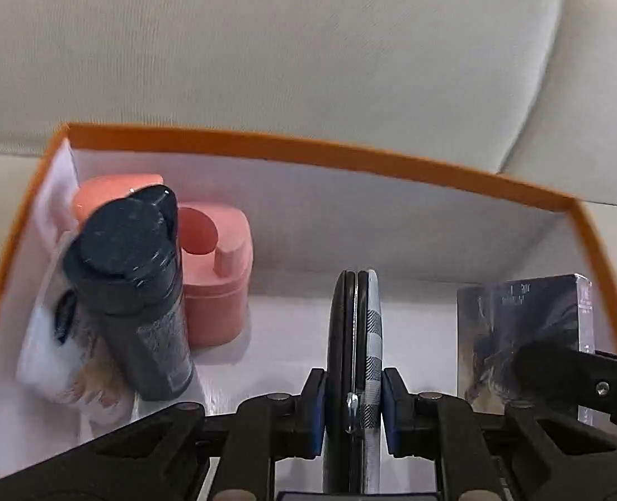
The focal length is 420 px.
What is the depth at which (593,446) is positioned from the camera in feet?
0.21

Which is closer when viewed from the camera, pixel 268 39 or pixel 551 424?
pixel 551 424

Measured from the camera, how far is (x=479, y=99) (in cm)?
42.8

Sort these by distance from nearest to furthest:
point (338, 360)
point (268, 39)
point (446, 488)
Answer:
point (446, 488) < point (338, 360) < point (268, 39)

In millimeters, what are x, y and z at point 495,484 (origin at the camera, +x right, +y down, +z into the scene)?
(32, 41, 58)

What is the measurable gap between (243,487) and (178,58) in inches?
15.28

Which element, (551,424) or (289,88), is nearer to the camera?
(551,424)

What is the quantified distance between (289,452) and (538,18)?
1.655ft

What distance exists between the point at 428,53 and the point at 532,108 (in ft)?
0.55

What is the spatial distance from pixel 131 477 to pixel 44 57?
42.4 centimetres

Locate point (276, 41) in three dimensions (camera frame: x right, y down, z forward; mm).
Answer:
(-36, -203, 364)

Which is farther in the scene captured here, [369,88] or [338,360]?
[369,88]

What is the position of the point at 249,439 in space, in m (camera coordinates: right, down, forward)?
(-0.013, 0.039, 0.080)

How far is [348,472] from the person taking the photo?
0.393 feet

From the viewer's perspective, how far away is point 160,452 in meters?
0.07

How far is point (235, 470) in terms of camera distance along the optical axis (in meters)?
0.07

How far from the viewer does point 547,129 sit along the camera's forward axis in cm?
46.5

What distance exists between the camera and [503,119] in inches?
17.62

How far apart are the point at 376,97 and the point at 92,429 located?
15.41 inches

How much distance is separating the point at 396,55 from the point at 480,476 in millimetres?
411

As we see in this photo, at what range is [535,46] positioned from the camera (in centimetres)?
39.1

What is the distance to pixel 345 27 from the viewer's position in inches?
14.36

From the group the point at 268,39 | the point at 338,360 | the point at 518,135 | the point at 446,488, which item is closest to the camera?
the point at 446,488
